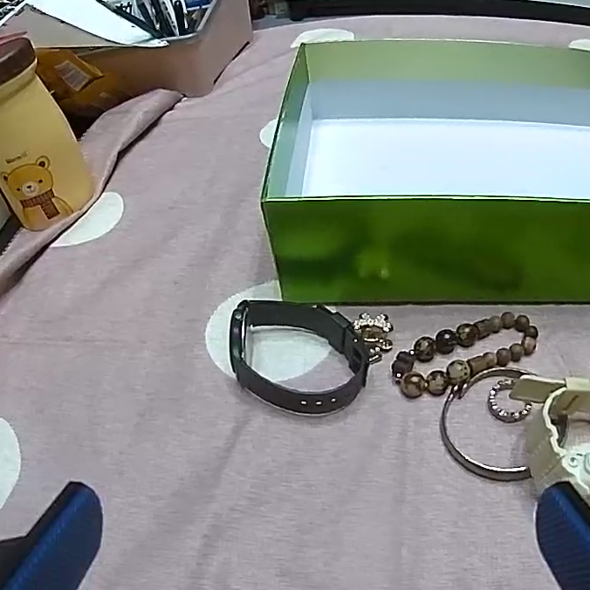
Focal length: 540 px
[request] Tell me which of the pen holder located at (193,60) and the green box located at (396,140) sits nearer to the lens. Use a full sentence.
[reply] Out of the pen holder located at (193,60) and the green box located at (396,140), closest to the camera is the green box.
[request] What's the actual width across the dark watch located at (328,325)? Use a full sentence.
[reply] The dark watch located at (328,325) has a width of 0.069 m.
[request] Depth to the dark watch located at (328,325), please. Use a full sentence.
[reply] The image puts the dark watch located at (328,325) at a depth of 0.272 m.
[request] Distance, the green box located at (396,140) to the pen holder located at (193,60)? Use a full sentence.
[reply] The 3D distance between the green box located at (396,140) and the pen holder located at (193,60) comes to 0.217 m.
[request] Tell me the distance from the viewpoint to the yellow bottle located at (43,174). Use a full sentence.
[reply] The z-distance from the camera to the yellow bottle located at (43,174) is 0.342 m.
